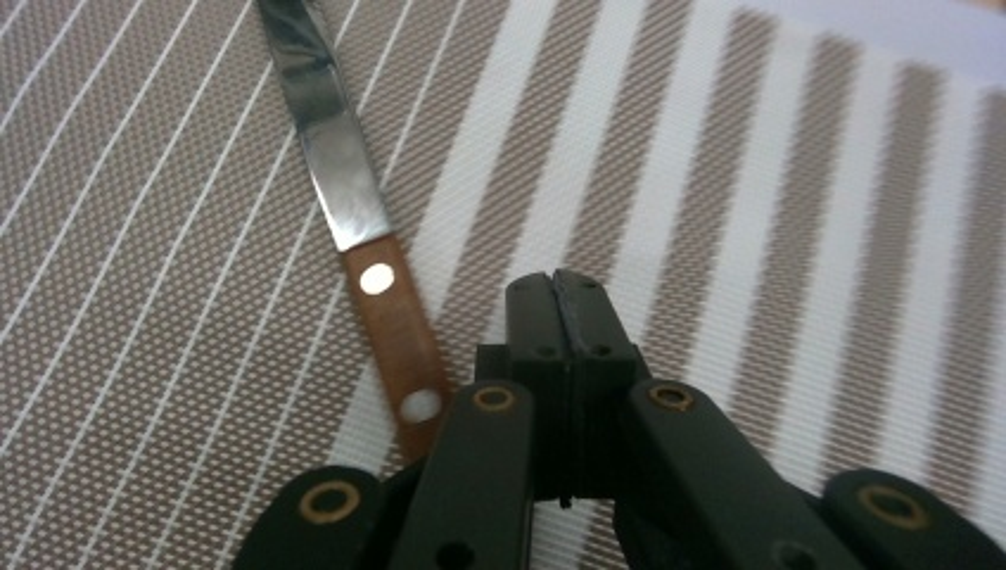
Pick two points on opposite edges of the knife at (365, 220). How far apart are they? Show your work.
Real span ~ 1.2 cm
Endpoints: (333, 231), (385, 214)
Span in pixels = sqrt((385 - 333)**2 + (231 - 214)**2) = 55 px
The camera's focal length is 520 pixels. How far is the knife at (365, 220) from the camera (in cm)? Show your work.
Depth = focal length * real span / span in pixels = 520 * 1.2 / 55 = 11.3 cm
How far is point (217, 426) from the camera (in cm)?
10.9
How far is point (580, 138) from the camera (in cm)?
13.1
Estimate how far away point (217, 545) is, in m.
0.104
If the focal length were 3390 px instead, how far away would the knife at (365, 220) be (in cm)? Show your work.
Depth = focal length * real span / span in pixels = 3390 * 1.2 / 55 = 74.0 cm
